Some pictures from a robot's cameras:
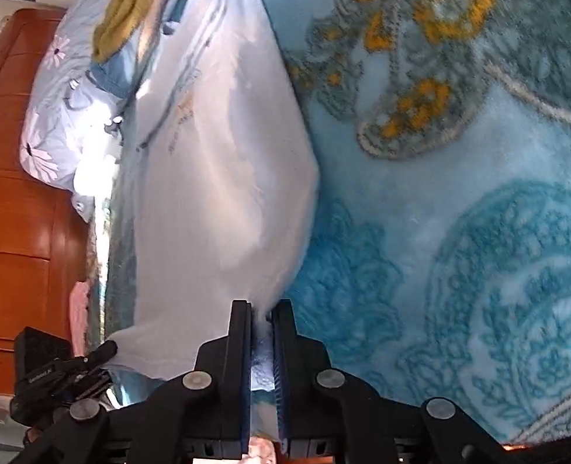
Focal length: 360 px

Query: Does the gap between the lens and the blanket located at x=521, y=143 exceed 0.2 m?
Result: No.
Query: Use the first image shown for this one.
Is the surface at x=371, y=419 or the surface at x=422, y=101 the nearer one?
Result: The surface at x=371, y=419 is nearer the lens.
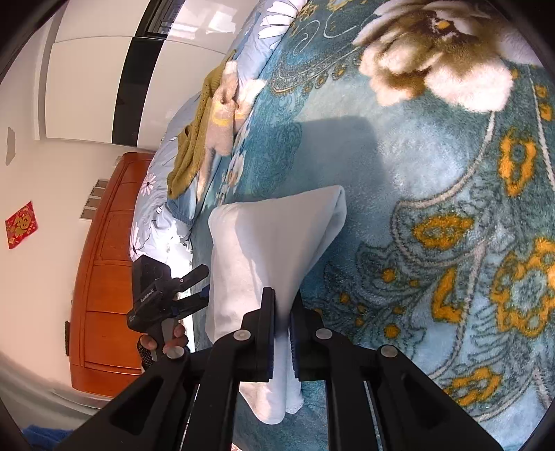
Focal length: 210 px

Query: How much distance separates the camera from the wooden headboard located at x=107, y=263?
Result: Depth: 0.862 m.
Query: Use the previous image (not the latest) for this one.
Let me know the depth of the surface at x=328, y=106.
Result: That's 0.166 m.
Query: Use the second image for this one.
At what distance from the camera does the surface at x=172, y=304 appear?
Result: 0.296 m from the camera.
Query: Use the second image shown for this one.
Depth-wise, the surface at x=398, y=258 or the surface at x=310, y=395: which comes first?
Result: That would be the surface at x=398, y=258.
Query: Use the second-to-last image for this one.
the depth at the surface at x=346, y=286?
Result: Roughly 0.149 m from the viewpoint.
